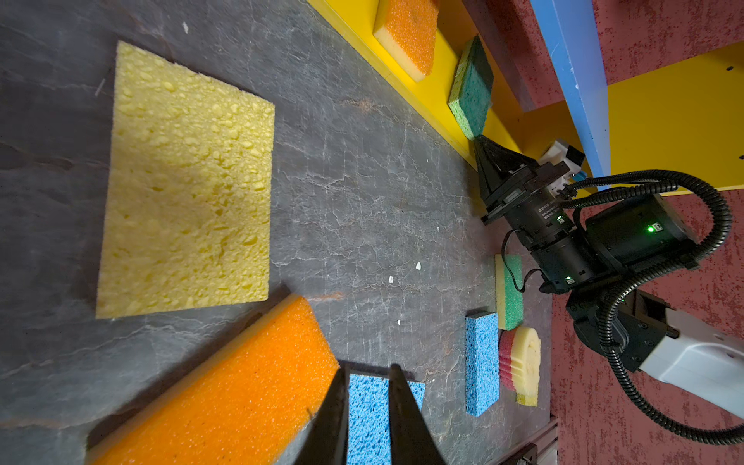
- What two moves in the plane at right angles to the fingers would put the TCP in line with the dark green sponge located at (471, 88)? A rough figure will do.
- 6 inches right and 4 inches up
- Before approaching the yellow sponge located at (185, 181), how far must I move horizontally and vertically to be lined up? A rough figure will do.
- 4 inches left and 2 inches up
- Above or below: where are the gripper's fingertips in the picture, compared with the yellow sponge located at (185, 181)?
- below
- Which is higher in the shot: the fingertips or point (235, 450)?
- the fingertips
